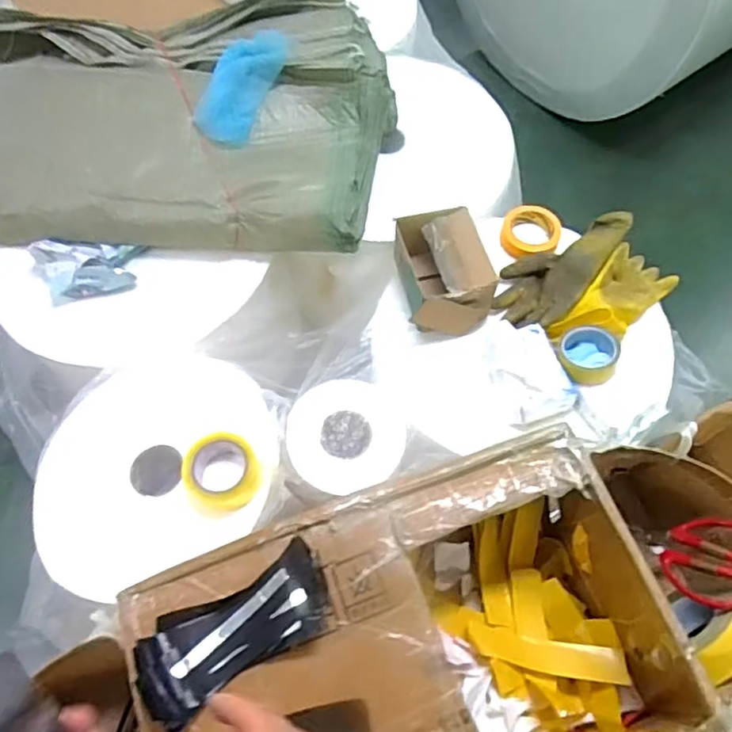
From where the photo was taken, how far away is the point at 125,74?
1.202 m

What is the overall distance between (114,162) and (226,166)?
0.764ft

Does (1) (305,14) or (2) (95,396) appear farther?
(1) (305,14)

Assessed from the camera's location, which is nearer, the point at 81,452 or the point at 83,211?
the point at 81,452

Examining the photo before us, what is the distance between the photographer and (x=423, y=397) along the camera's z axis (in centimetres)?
103.2

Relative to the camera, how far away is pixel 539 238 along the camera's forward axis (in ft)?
3.691

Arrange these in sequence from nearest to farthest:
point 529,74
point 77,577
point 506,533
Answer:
point 506,533 → point 77,577 → point 529,74

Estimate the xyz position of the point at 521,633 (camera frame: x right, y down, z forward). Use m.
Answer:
(0.171, 0.294, 0.673)

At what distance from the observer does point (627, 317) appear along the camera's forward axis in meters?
1.058

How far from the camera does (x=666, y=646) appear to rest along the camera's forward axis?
556 mm

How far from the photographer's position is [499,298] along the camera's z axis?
107.4cm

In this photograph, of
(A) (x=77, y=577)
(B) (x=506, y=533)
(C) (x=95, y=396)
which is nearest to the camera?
(B) (x=506, y=533)

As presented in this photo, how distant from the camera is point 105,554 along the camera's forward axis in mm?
919

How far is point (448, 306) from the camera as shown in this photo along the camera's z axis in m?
0.978

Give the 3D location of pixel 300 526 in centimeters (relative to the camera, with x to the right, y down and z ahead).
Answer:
(-6.1, 14.9, 57.0)

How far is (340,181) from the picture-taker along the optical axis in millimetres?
1079

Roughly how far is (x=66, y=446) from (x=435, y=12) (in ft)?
6.407

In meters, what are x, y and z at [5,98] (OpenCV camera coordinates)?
(-0.708, -0.525, 1.204)

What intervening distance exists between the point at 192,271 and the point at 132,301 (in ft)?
0.392

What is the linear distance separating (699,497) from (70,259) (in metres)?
1.046

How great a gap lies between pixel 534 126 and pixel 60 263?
1.612 metres

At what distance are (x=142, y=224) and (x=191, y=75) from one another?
0.328 metres

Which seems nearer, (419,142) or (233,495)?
(233,495)
